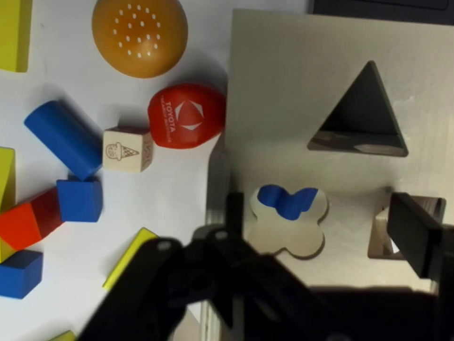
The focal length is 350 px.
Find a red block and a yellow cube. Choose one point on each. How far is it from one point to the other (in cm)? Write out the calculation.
Red block: at (22, 225), depth ~ 26.2 cm
Yellow cube: at (5, 14), depth ~ 24.9 cm
Gap in the image plane ~ 15.3 cm
Depth gap = 26.2 - 24.9 = 1.3 cm
Distance = sqrt(gap in the image plane**2 + depth gap**2) = sqrt(15.3**2 + 1.3**2) = 15.4 cm
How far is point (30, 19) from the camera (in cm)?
26.3
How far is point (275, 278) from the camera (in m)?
0.091
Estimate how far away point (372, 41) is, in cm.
14.6
